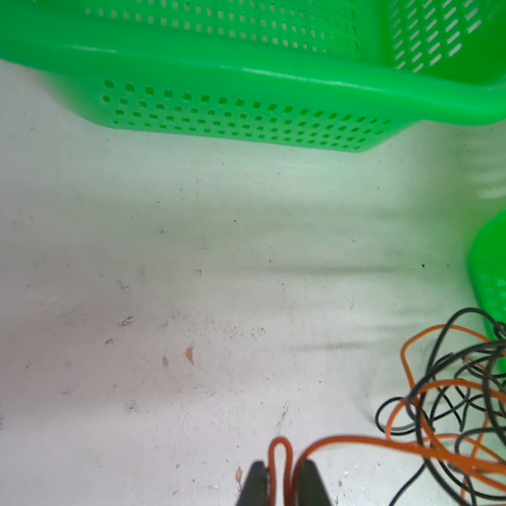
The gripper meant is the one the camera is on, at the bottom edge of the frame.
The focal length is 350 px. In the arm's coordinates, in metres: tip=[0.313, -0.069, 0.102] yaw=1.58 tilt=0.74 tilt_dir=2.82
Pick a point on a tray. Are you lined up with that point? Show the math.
Tray: at (500, 240)
Spot straight below the gripper: (226, 430)
Offset right in the image ≈ 0.151 m
Offset up in the image ≈ 0.097 m
Image right, in the arm's axes = (cos(yaw), sin(yaw)) = (cos(1.58), sin(1.58)) = (-0.009, 1.000)
Image up, in the arm's axes = (-sin(yaw), cos(yaw)) = (-1.000, -0.009)
Move = offset right × image right + offset up × image up = 0.151 × (-0.009, 1.000) + 0.097 × (-1.000, -0.009) = (-0.098, 0.150) m
Goal = tip + move = (0.313, -0.069) + (-0.098, 0.150) = (0.215, 0.081) m
Length of the move = √((-0.098)² + 0.150²) = 0.179 m
Lined up (within 0.02 m)? 0.179 ≥ 0.02, so no
